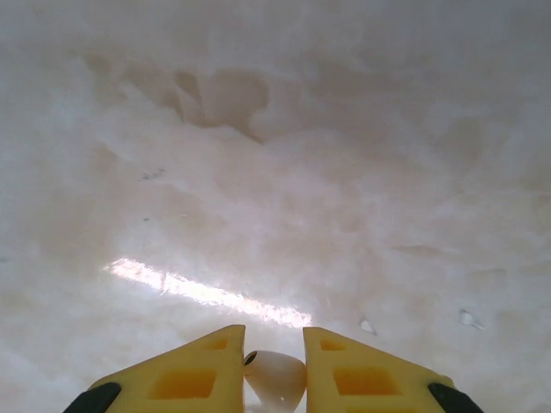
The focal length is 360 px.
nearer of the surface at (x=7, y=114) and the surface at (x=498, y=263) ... The surface at (x=7, y=114)
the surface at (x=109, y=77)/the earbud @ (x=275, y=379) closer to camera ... The earbud @ (x=275, y=379)
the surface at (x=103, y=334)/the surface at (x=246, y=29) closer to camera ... The surface at (x=246, y=29)
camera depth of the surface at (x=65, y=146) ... 15.5 cm
